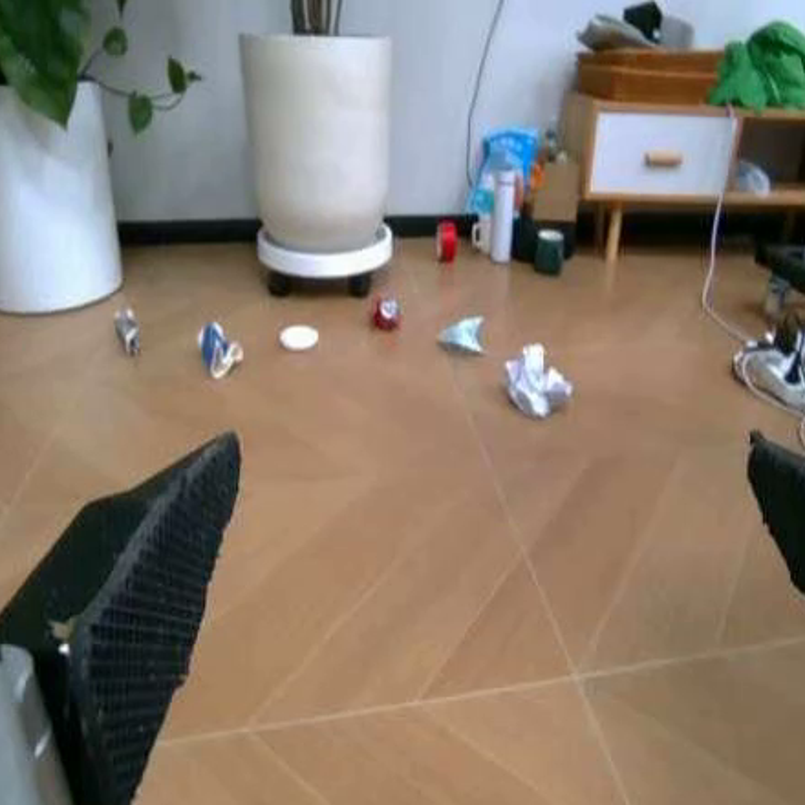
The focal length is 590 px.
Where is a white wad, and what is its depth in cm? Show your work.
Location: (538, 383)
Opposite edges: (511, 400), (553, 368)
Size in the image = sqrt((553 - 511)^2 + (400 - 368)^2) = 53 px
Real size: about 10.8 cm
Distance = focal length * real size / size in the image = 590 * 10.8 / 53 = 120.2 cm
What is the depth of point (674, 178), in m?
1.829
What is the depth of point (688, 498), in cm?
100.5
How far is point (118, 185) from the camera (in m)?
1.857
